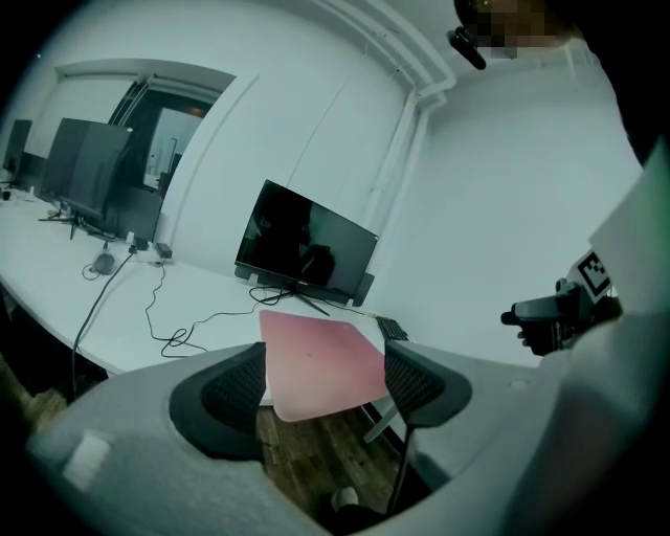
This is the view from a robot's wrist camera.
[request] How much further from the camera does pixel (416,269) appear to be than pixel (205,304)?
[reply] 66.9 centimetres
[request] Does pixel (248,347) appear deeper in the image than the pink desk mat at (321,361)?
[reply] nope
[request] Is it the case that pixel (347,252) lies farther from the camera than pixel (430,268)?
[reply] nope
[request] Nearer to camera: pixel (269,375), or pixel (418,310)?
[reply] pixel (269,375)
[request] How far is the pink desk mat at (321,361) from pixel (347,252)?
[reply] 51.7 centimetres
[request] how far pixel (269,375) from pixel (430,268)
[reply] 109.9 centimetres
